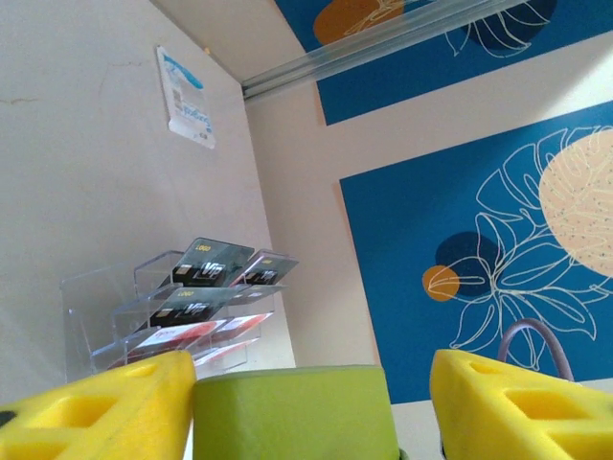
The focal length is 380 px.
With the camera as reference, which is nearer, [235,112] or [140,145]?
[140,145]

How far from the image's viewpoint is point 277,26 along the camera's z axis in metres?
0.635

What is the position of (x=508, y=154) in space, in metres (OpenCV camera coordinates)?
(0.343, -0.127, 0.638)

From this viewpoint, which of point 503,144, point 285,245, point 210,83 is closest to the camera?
point 210,83

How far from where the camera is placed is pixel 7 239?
0.802ft

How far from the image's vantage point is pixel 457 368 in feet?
0.258

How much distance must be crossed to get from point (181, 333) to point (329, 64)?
0.616 m

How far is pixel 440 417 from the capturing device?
8.8 cm

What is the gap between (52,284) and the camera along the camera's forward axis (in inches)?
10.45

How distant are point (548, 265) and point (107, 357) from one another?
633 mm

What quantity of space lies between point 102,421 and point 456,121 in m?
0.713

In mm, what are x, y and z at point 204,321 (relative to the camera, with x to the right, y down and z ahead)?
(-89, 80, 328)

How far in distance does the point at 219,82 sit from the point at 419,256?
450 millimetres

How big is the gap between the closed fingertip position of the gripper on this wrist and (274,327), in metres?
0.509

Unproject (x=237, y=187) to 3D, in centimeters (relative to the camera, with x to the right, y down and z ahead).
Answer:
(-10.8, -6.5, 58.2)

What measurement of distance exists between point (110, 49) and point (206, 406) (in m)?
0.417

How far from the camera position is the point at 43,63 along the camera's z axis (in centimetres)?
30.5

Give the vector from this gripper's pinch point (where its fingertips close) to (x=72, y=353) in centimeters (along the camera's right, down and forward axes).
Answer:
(-16.9, 5.3, 17.3)

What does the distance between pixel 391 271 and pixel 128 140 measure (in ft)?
1.565

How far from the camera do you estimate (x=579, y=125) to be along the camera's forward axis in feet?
1.998

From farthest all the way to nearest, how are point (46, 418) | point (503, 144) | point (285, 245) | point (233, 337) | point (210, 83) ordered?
point (285, 245) > point (503, 144) > point (210, 83) > point (233, 337) > point (46, 418)

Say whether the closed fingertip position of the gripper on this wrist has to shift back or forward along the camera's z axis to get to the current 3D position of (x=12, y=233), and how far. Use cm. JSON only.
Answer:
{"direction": "forward", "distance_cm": 15.5}

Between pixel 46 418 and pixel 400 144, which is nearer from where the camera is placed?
pixel 46 418

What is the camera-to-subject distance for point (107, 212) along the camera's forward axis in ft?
1.080

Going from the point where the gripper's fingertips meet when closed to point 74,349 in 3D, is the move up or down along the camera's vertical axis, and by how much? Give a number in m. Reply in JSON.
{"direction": "down", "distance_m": 0.051}

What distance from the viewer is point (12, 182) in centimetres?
25.7

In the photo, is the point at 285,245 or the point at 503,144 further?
the point at 285,245
